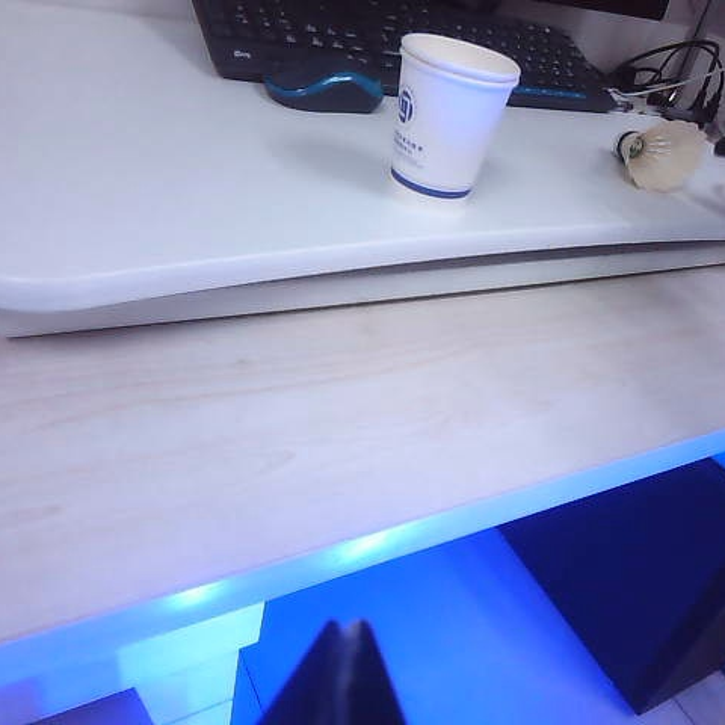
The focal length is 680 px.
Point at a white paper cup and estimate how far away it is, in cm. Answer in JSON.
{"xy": [456, 83], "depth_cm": 38.9}
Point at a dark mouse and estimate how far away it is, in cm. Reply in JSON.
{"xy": [322, 83], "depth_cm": 53.9}
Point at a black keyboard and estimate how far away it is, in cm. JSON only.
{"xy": [256, 38], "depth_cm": 56.8}
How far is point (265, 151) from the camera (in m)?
0.454
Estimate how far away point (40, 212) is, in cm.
33.0
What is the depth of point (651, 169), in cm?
57.6
